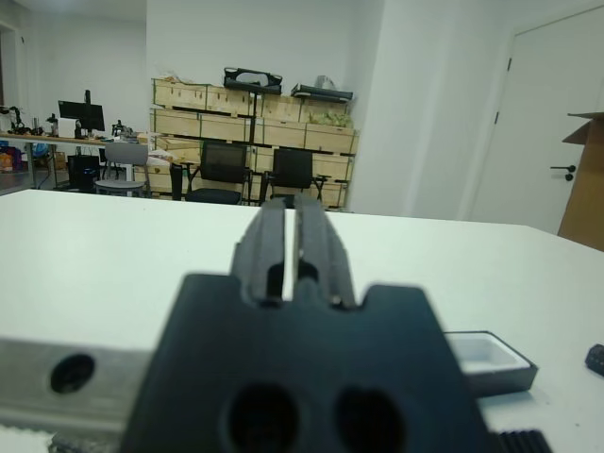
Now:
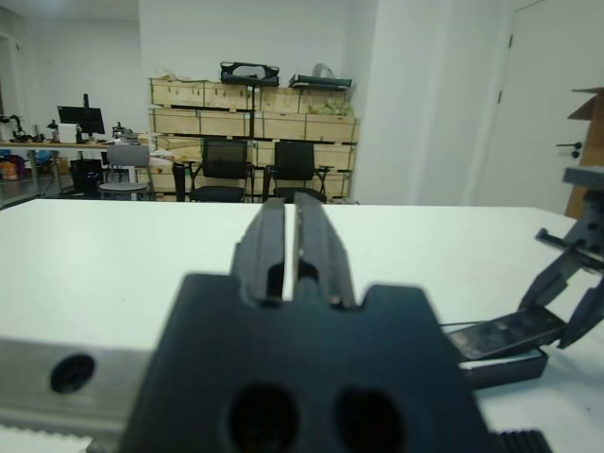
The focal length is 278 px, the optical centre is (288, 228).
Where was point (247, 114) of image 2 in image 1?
[248, 120]
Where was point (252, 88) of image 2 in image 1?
[254, 94]
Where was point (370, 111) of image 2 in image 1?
[369, 124]
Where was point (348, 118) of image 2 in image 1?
[348, 130]
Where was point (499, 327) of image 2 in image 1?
moved
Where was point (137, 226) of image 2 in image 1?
[130, 221]
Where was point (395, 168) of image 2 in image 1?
[392, 181]
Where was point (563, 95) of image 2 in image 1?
[559, 118]
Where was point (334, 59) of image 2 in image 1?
[336, 72]
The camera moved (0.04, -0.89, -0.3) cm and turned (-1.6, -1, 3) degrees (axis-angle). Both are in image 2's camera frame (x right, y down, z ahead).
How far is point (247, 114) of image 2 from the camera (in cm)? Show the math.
Match in image 1: (248, 120)
Lens distortion: small
Corrected for the turn = (248, 120) rotated by (1.6, 1, -3) degrees = (247, 113)
Parallax in y = 113 − 114 = -1 px, too small to triangulate
Depth ≈ 303.1 cm
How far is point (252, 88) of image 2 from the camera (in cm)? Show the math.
Match in image 1: (254, 94)
Lens distortion: small
Corrected for the turn = (254, 94) rotated by (1.6, 1, -3) degrees = (251, 86)
Parallax in y = 86 − 88 = -2 px, too small to triangulate
Depth ≈ 296.4 cm
